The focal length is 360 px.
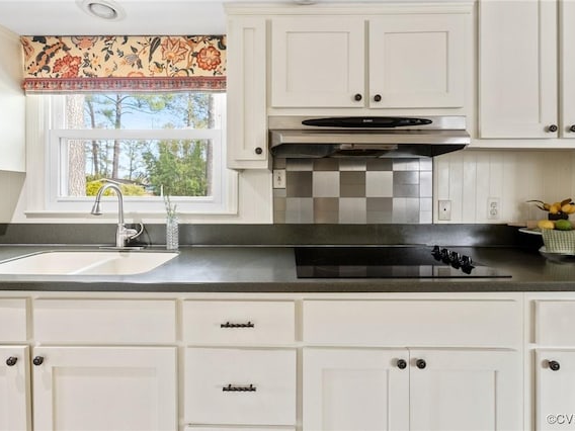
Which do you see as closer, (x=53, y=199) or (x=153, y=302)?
(x=153, y=302)

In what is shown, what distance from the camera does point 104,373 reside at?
1203 mm

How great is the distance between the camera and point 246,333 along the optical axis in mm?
1200

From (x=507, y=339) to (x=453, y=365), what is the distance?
0.20 metres

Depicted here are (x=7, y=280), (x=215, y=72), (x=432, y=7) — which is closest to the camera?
(x=7, y=280)

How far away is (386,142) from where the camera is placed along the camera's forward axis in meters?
1.45

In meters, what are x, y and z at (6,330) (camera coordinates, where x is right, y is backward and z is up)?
(-0.96, -1.21, -0.39)

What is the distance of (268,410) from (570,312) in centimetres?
107

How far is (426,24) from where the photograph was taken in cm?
154

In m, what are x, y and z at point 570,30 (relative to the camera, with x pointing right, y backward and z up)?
(1.21, -1.53, 0.79)

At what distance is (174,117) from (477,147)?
1.55 m

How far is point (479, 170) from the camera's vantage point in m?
1.86

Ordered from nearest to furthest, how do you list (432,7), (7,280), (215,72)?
(7,280) → (432,7) → (215,72)

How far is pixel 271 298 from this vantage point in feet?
3.95

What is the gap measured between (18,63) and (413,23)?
1.99m

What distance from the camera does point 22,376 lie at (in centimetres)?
120

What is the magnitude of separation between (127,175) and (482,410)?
1957 mm

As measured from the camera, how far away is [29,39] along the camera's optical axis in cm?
187

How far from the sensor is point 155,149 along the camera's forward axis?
1.99 meters

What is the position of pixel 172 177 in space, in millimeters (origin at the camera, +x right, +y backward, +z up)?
(-642, -1982, 212)

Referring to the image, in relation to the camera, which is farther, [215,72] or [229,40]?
[215,72]

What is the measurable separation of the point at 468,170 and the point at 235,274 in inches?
53.1
